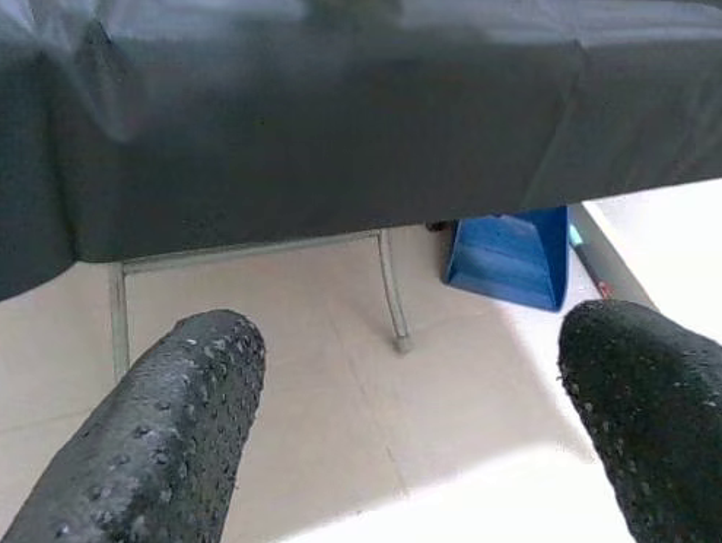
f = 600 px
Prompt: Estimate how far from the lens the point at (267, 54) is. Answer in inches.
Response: roughly 9.6 inches

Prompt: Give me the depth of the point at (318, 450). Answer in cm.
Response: roughly 87.9 centimetres

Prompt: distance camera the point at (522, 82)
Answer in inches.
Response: roughly 11.8 inches

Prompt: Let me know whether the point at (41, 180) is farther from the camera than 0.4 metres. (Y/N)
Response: N

